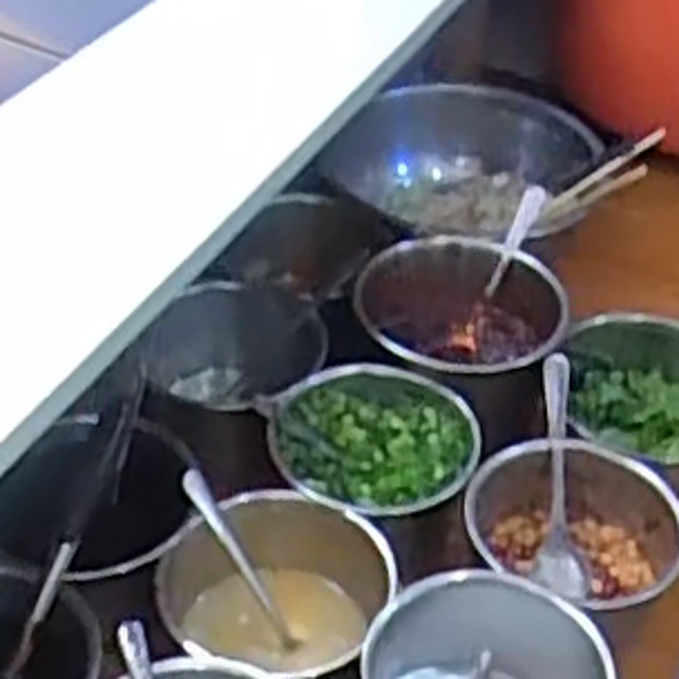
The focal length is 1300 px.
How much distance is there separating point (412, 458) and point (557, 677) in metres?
0.167

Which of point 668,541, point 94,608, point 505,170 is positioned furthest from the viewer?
point 505,170

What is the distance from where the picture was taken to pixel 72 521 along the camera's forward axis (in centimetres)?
72.2

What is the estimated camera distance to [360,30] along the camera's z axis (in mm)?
1126

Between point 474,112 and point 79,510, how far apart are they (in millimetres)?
576

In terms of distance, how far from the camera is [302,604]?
815 mm

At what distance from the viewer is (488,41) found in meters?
1.167

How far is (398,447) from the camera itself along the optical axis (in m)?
0.851

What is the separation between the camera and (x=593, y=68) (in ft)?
3.918

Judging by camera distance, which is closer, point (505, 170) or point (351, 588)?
point (351, 588)

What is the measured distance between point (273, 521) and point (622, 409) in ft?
0.907

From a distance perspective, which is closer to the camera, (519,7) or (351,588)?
(351,588)

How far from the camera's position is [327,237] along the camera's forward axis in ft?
3.303

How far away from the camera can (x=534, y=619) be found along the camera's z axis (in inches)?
29.62

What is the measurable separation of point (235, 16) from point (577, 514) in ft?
1.560

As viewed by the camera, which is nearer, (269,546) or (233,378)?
(269,546)

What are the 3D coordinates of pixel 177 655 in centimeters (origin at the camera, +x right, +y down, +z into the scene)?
(-8.4, 16.5, 68.5)

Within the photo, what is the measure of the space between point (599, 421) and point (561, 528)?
0.100 m

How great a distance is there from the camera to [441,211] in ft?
3.705

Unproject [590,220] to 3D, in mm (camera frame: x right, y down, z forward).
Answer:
(210, -100, 1080)

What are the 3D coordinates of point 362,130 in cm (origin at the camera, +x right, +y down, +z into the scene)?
(2.0, -17.5, 109.4)

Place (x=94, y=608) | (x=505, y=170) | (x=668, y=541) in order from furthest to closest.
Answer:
(x=505, y=170) > (x=668, y=541) > (x=94, y=608)

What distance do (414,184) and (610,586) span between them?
448mm
